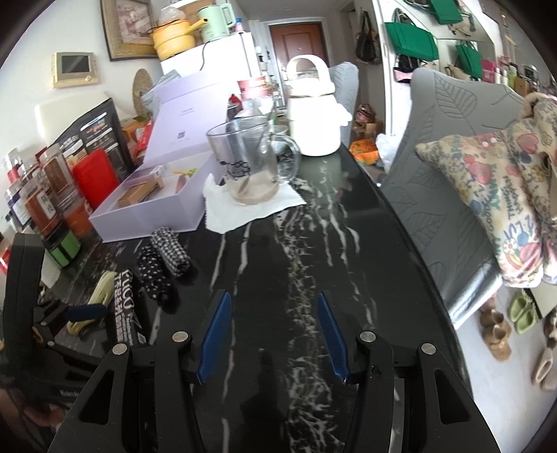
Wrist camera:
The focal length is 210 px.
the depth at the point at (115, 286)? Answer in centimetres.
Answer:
19.7
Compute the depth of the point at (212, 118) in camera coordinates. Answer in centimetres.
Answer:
41.6
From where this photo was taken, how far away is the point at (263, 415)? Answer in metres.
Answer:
0.110
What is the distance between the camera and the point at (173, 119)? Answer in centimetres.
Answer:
44.4
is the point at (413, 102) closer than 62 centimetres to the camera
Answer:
Yes.
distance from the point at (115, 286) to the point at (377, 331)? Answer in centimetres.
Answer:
27.2
